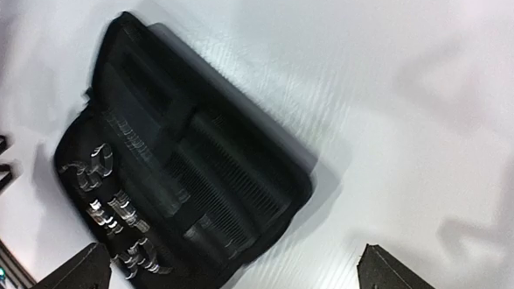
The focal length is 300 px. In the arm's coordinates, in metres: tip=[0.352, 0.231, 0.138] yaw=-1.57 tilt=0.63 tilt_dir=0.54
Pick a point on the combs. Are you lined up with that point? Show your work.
Combs: at (226, 197)
Going straight down, the gripper lands at: (289, 205)
Gap right in the picture ≈ -0.046 m
Gap up in the picture ≈ 0.002 m
Picture right, in the arm's axes = (cos(yaw), sin(yaw)) = (cos(-1.57), sin(-1.57)) = (0.001, -1.000)
Picture up, in the arm's axes = (-sin(yaw), cos(yaw)) = (1.000, 0.001)
Move = gap right · picture right + gap up · picture up = -0.046 · (0.001, -1.000) + 0.002 · (1.000, 0.001) = (0.002, 0.046) m
New position = tip + move = (0.352, 0.231) + (0.002, 0.046) = (0.354, 0.277) m
Length of the move = √(0.002² + 0.046²) = 0.046 m
Lined up (within 0.02 m)? 0.046 ≥ 0.02, so no
